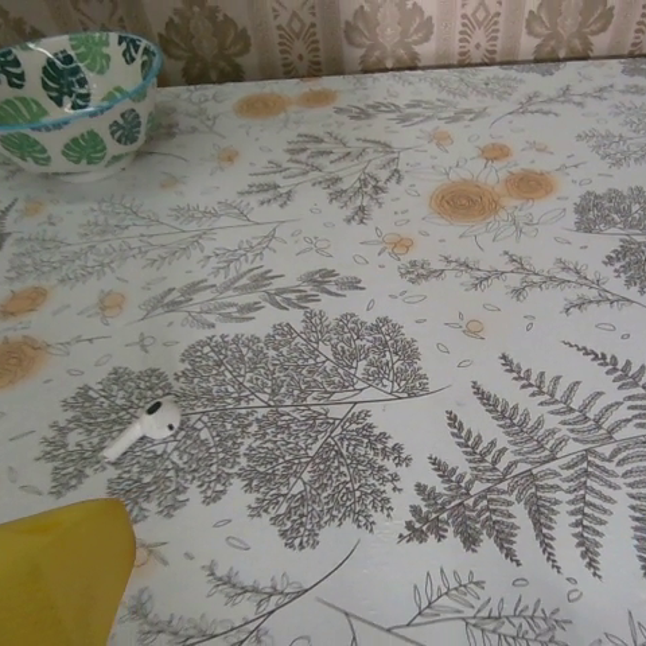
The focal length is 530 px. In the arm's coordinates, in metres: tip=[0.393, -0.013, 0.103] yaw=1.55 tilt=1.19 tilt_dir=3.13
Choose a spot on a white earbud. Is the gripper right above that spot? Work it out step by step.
White earbud: pixel (141, 428)
Spot straight below the gripper: (402, 640)
Offset right in the picture: about -0.096 m
Offset up in the picture: about 0.070 m
Picture right, in the arm's axes = (cos(yaw), sin(yaw)) = (cos(1.55), sin(1.55)) = (0.021, 1.000)
Picture up, in the arm's axes = (-sin(yaw), cos(yaw)) = (-1.000, 0.021)
Move = offset right * picture right + offset up * picture up = -0.096 * (0.021, 1.000) + 0.070 * (-1.000, 0.021) = (-0.072, -0.095) m
Target = tip + move = (0.393, -0.013) + (-0.072, -0.095) = (0.321, -0.108) m
Length of the move = sqrt((-0.072)^2 + (-0.095)^2) = 0.119 m
Lined up (within 0.02 m)? 0.119 >= 0.02, so no
